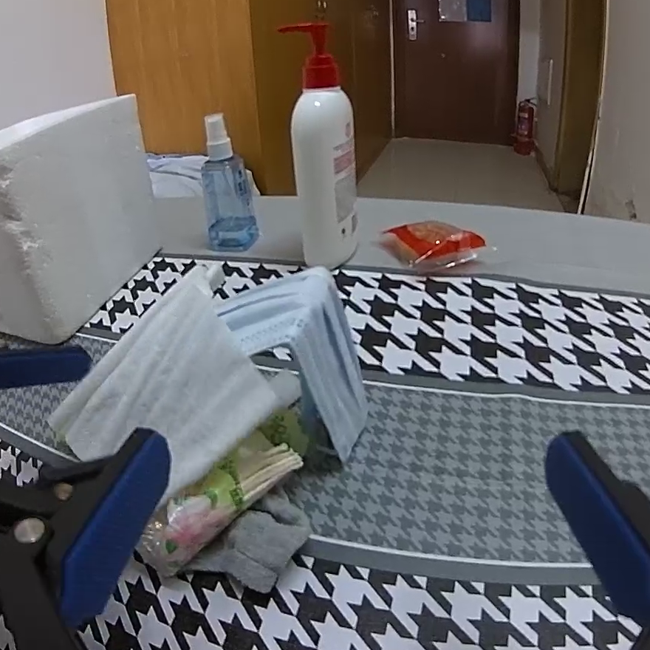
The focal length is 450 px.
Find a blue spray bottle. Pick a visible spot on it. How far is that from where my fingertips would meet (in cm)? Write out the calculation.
Where the fingertips would meet: at (360, 427), depth ≈ 12.9 cm
Blue spray bottle: at (227, 199), depth ≈ 39.5 cm
Forward = object depth - fingertip depth = 39.5 - 12.9 = 26.6 cm
Right of the fingertips ≈ -11.9 cm
Down from the fingertips ≈ -13.0 cm
Total distance = √(forward² + right² + down²) = √(26.6² + (-11.9)² + (-13.0)²) = 31.9 cm
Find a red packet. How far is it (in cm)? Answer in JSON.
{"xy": [432, 241], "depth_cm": 36.2}
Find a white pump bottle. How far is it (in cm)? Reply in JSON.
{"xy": [325, 170], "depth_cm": 32.8}
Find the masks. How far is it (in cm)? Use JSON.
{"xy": [312, 347], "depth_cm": 17.4}
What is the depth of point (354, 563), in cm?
17.0
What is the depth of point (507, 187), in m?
2.672
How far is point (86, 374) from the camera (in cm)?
19.2
